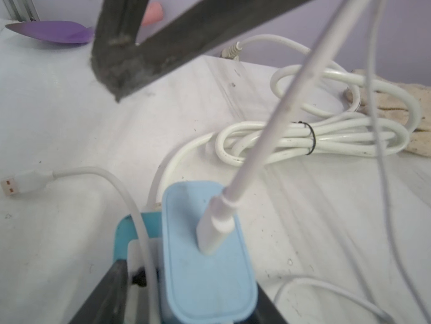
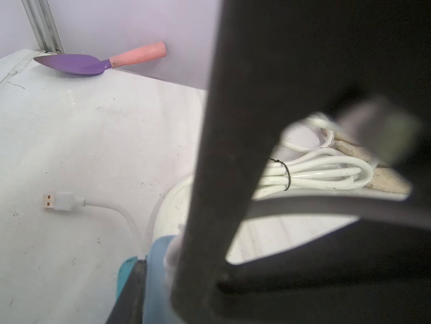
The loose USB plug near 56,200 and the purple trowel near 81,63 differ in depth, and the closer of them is the loose USB plug.
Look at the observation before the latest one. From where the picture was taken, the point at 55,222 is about 132 millimeters away.
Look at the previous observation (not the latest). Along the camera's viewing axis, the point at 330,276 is 151 millimeters out.
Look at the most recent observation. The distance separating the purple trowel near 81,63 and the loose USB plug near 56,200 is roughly 257 millimeters.
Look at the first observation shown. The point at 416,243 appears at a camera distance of 178 millimeters.
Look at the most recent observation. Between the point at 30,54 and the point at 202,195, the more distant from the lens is the point at 30,54.
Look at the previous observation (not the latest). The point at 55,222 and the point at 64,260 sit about 27 millimeters from each other.
